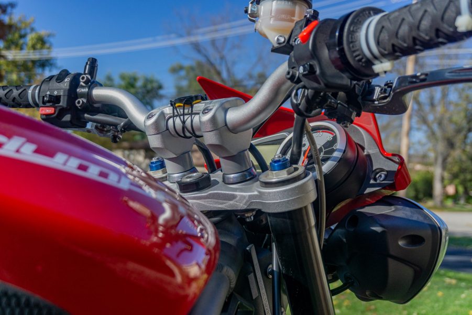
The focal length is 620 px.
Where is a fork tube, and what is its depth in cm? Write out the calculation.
Pixel: (301, 261)
Endpoints: (288, 211), (315, 314)
Span in the image = sqrt((315 - 288)^2 + (314 - 211)^2) = 106 px
True span ≈ 11.3 cm
Distance from the camera = focal length * true span / span in the image = 620 * 11.3 / 106 = 66.1 cm
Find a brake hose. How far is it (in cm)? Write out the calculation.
Pixel: (319, 183)
Endpoints: (307, 121), (321, 247)
Span in the image = sqrt((321 - 307)^2 + (247 - 121)^2) = 127 px
True span ≈ 14.3 cm
Distance from the camera = focal length * true span / span in the image = 620 * 14.3 / 127 = 69.8 cm
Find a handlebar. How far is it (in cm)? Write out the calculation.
Pixel: (260, 102)
Endpoints: (231, 131), (287, 67)
Span in the image = sqrt((287 - 231)^2 + (131 - 67)^2) = 85 px
True span ≈ 8.7 cm
Distance from the camera = focal length * true span / span in the image = 620 * 8.7 / 85 = 63.5 cm
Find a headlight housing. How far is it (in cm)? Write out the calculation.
Pixel: (387, 249)
Endpoints: (326, 264), (447, 234)
Span in the image = sqrt((447 - 326)^2 + (264 - 234)^2) = 125 px
True span ≈ 14.9 cm
Distance from the camera = focal length * true span / span in the image = 620 * 14.9 / 125 = 73.9 cm
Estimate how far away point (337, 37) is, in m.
0.566
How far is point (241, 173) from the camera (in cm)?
67.0
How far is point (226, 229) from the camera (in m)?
0.713
